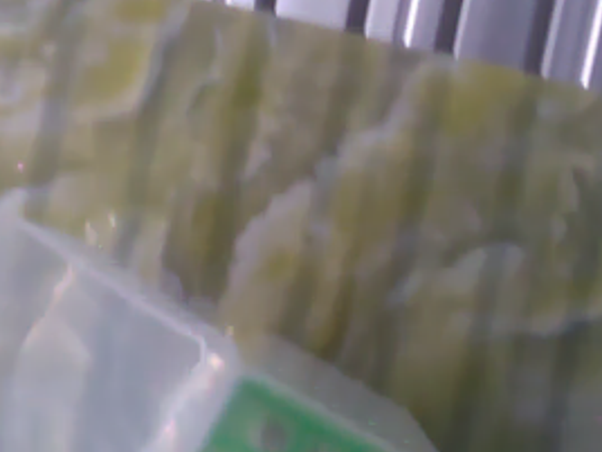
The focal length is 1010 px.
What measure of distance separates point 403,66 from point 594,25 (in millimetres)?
86

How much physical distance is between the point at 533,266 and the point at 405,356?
69mm

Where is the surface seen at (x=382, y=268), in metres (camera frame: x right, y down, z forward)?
(0.036, 0.019, 0.444)

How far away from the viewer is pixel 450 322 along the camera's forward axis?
444 mm

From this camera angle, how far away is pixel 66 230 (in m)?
0.443

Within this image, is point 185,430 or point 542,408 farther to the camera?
point 542,408

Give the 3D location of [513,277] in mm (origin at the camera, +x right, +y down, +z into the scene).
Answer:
(94, 23, 444)

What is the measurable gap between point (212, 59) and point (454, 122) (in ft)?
0.356

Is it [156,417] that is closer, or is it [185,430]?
[185,430]

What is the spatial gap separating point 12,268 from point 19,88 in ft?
0.253

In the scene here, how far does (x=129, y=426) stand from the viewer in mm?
445

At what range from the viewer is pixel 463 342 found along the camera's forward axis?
0.445 m

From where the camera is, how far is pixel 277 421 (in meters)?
0.309

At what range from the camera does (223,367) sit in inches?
12.40

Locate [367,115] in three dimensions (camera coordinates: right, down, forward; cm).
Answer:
(2.9, -4.8, 44.1)

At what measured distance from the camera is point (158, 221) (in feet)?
1.452

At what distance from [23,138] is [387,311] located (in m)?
0.174

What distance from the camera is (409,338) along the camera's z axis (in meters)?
0.445

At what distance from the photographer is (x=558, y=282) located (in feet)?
1.456

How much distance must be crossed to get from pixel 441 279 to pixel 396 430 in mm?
85

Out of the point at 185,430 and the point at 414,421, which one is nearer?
the point at 185,430
